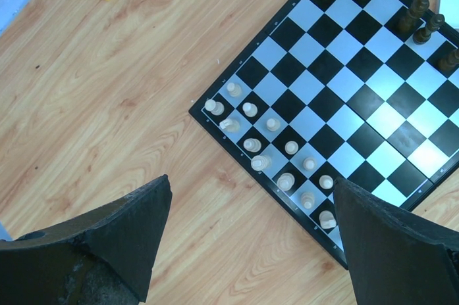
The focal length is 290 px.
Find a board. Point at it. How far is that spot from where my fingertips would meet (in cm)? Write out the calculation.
Where the fingertips would meet: at (252, 183), depth ≈ 14.9 cm
Board: at (392, 119), depth ≈ 32.9 cm
Forward = object depth - fingertip depth = 32.9 - 14.9 = 18.0 cm
Right of the fingertips ≈ 16.1 cm
Down from the fingertips ≈ -5.3 cm
Total distance = sqrt(forward^2 + right^2 + down^2) = sqrt(18.0^2 + 16.1^2 + (-5.3)^2) = 24.7 cm
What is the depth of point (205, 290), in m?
0.385
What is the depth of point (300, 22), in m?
0.350
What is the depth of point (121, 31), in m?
0.412
